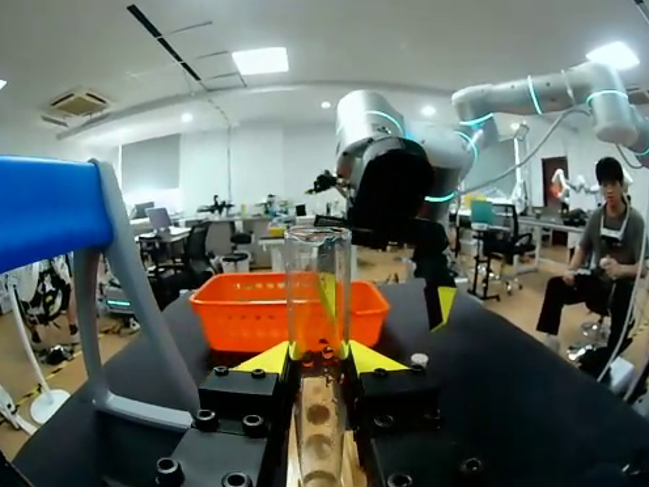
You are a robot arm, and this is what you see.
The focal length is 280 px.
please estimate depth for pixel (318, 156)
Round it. 493 cm
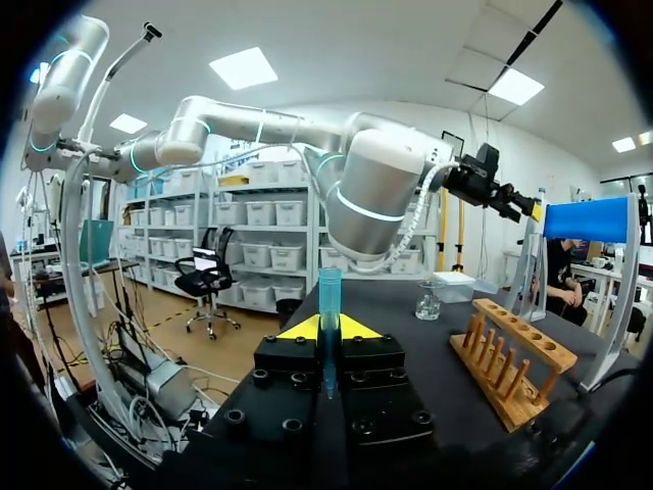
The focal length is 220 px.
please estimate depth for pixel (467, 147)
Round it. 221 cm
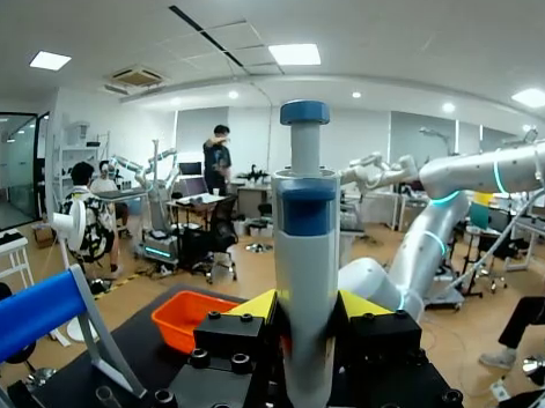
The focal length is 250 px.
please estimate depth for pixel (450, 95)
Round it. 279 cm
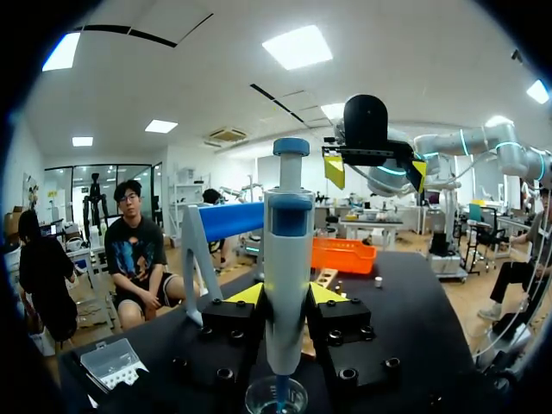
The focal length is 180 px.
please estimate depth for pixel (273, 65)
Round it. 165 cm
